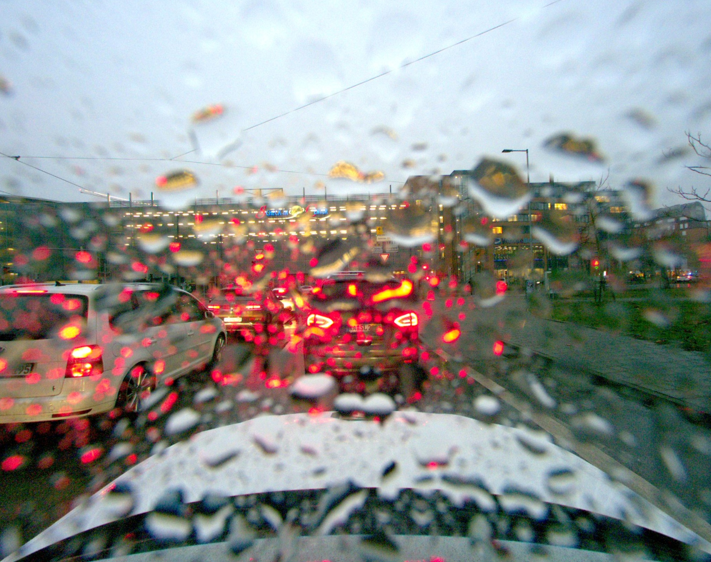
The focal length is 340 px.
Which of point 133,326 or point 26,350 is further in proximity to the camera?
point 133,326

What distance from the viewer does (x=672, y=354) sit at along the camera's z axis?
604 centimetres

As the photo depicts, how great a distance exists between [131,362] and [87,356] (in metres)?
0.48

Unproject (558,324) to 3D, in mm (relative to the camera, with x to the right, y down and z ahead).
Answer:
(6013, 1276, 10008)

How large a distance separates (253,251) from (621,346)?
916 inches

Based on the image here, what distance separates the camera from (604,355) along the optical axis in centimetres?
629

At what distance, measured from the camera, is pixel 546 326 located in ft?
32.4

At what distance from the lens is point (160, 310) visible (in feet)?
15.0

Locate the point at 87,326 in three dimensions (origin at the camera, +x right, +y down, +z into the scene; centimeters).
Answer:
(-279, 46, 346)

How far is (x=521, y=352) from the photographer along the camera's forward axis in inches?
296

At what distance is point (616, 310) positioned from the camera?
43.5ft

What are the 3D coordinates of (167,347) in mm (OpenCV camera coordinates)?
(-2631, 919, 4647)

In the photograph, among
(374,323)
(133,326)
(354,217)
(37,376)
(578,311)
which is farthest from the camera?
(354,217)

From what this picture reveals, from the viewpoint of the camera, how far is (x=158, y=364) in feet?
14.4

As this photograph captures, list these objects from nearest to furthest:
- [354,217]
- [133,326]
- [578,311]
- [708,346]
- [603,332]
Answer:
[133,326] → [708,346] → [603,332] → [578,311] → [354,217]

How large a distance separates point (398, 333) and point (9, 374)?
432 cm

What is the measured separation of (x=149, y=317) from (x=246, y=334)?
5.64 metres

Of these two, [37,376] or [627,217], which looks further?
[627,217]

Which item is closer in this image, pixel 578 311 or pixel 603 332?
pixel 603 332

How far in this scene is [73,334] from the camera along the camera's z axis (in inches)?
135

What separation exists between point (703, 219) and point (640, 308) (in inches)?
228

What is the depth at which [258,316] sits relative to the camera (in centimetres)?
1002

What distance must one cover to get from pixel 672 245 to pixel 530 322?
111ft
